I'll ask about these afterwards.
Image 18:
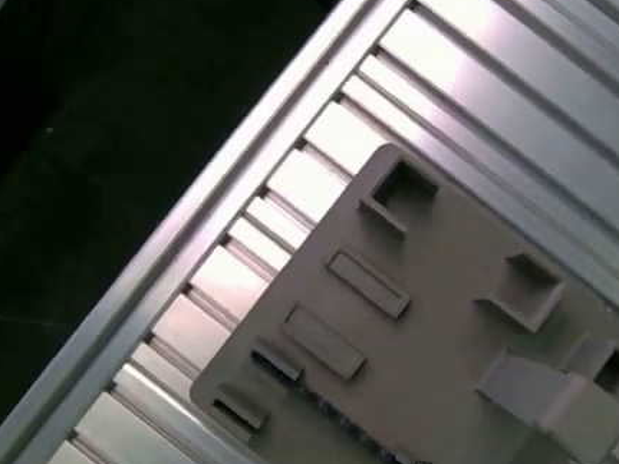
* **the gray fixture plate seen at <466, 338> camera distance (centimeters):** 34.8
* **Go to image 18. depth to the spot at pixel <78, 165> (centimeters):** 120.4
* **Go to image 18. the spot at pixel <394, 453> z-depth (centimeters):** 34.0
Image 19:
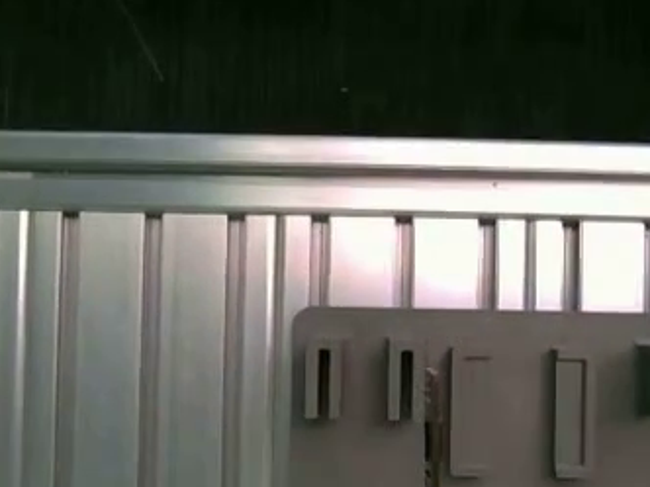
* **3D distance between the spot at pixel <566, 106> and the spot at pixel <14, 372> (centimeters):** 94.6
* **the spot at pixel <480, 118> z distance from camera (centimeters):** 113.7
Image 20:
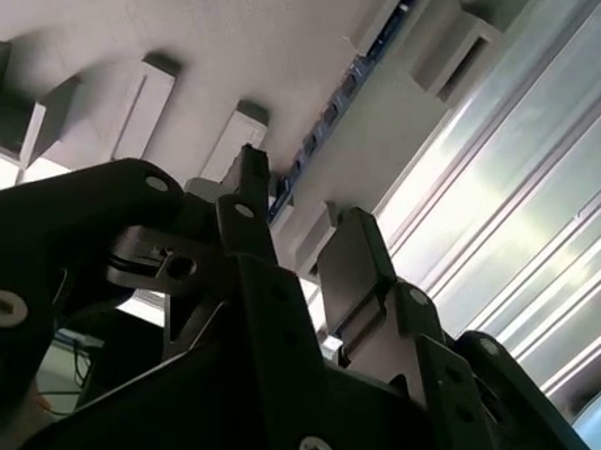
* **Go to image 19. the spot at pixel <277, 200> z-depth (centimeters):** 36.9
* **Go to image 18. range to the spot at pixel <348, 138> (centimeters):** 37.6
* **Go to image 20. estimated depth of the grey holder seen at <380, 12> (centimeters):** 21.3
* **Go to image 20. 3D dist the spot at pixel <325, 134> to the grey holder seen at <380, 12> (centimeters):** 5.5
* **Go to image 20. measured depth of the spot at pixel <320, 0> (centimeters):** 22.9
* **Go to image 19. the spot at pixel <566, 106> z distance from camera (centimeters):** 112.9
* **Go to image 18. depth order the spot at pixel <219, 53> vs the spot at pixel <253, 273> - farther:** spot at pixel <219, 53>
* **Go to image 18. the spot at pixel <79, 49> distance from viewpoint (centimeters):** 123.4
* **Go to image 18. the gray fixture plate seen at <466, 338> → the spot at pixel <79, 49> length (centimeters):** 113.9
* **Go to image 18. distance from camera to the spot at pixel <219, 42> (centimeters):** 120.7
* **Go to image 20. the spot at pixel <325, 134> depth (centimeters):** 23.9
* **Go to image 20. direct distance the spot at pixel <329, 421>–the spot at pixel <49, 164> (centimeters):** 24.7
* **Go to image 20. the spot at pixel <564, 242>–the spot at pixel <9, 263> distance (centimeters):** 30.1
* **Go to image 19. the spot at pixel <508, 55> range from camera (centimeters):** 114.5
